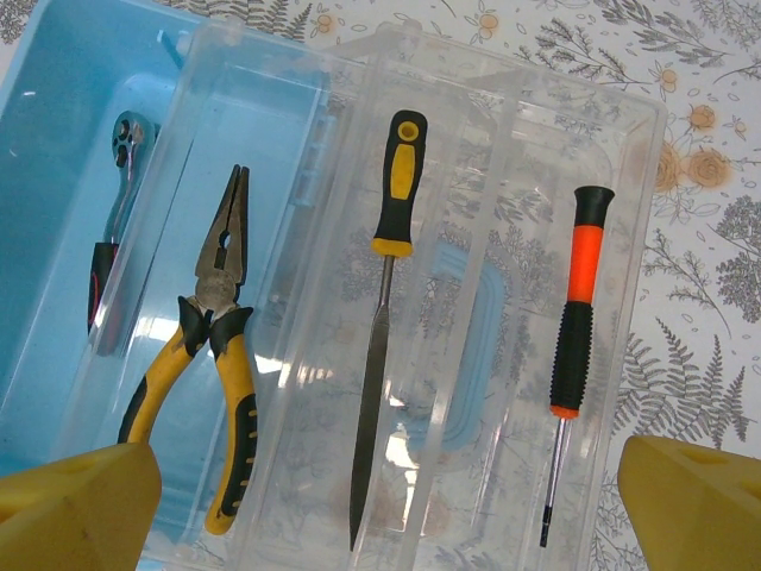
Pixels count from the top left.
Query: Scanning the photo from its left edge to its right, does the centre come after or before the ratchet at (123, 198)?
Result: after
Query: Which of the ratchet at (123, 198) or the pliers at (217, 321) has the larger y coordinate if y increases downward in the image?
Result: the pliers
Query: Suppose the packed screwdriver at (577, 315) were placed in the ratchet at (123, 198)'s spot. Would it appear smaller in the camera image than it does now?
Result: yes
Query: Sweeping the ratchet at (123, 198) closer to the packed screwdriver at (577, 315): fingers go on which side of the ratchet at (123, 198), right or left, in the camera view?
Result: left
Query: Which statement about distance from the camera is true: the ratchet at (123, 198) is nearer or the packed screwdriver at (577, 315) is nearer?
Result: the packed screwdriver is nearer
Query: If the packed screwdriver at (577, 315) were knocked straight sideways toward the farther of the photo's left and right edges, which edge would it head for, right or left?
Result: left
